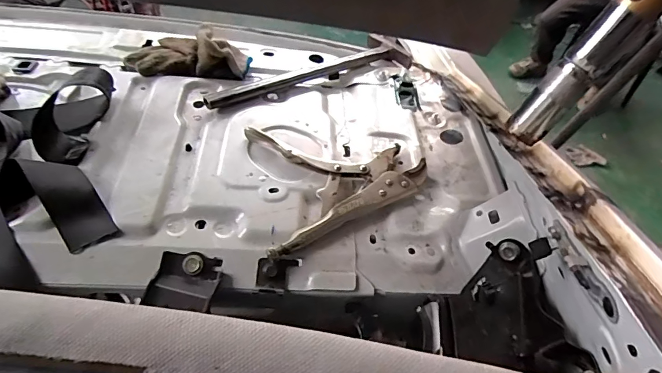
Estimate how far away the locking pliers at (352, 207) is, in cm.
49.4
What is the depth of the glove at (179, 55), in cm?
58.5
